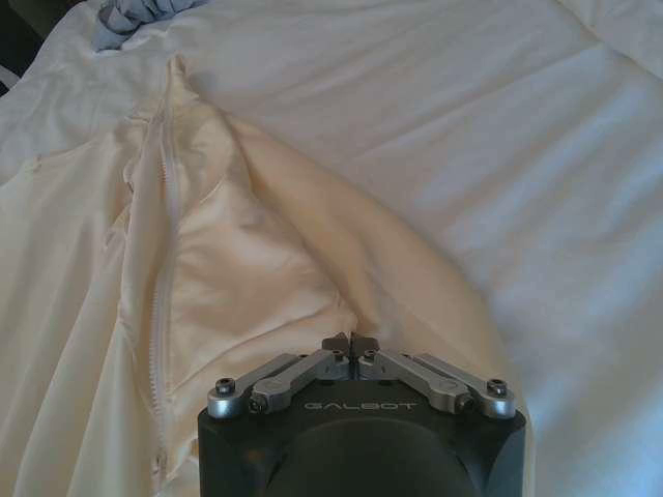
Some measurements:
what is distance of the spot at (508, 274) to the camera 24.5 centimetres
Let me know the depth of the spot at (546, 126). 30.0 centimetres
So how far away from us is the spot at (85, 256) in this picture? 38.8 centimetres
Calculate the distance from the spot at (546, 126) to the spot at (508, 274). 13.2 centimetres
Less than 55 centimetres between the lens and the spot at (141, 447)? Yep
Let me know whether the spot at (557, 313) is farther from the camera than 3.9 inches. Yep
